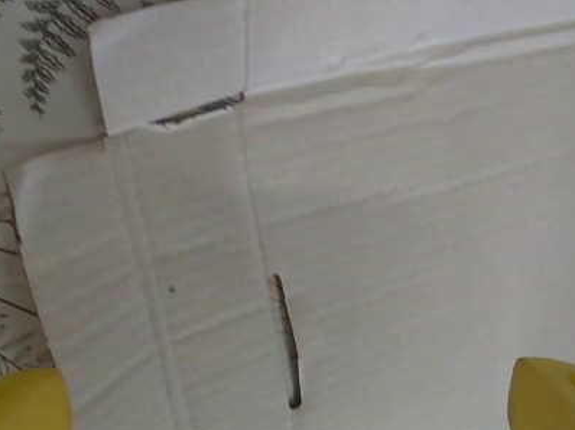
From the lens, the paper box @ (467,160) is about 16.7 cm away.
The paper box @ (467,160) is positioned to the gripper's right.
